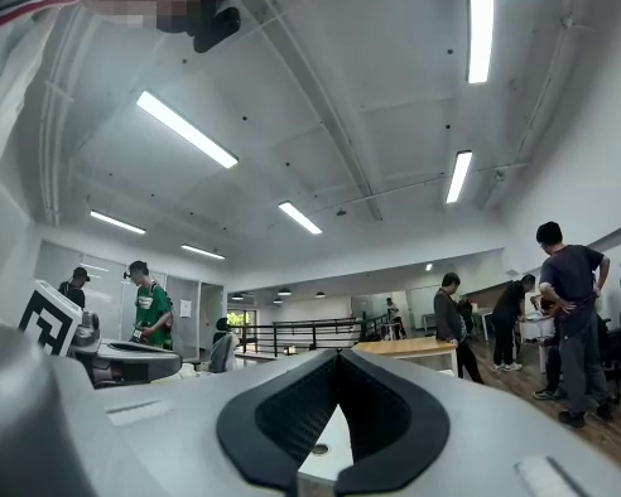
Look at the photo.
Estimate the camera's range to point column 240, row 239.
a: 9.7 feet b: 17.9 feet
b
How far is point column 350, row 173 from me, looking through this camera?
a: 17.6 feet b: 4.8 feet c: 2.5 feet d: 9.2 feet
d
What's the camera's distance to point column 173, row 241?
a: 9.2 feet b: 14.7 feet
b
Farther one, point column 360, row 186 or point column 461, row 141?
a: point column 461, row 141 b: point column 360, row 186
b
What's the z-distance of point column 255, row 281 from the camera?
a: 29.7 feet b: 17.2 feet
b
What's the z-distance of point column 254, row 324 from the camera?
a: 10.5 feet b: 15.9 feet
b
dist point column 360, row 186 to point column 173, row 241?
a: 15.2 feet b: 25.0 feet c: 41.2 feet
a
